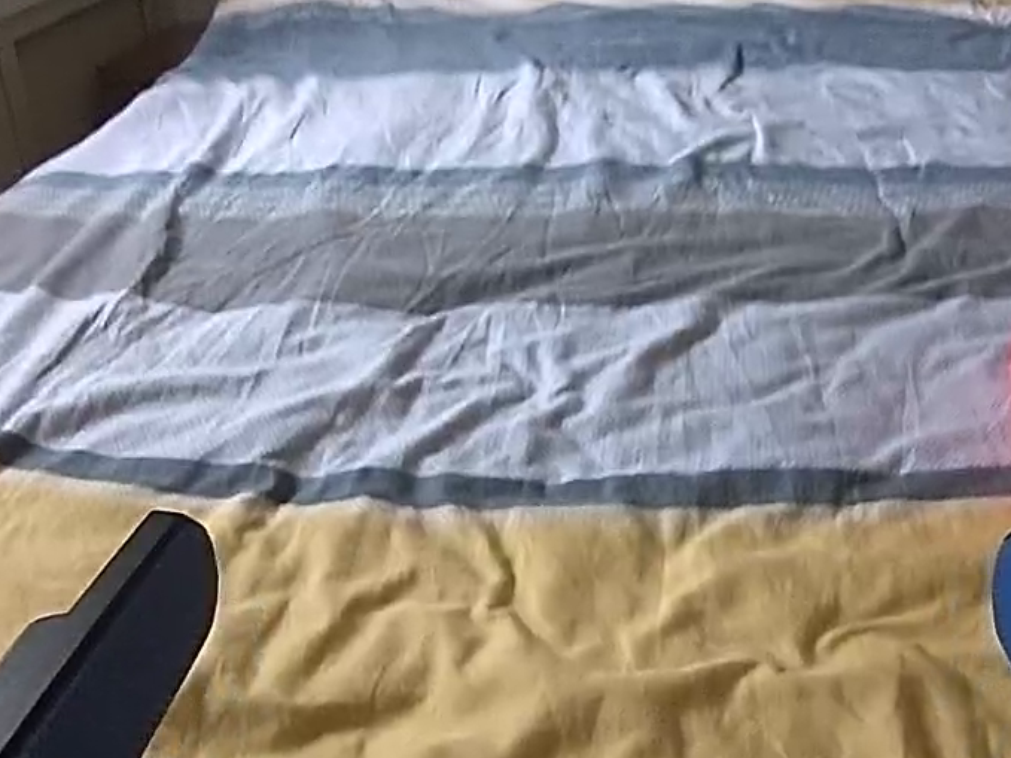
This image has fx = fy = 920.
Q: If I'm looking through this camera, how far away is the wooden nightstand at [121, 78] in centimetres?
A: Around 194.4cm
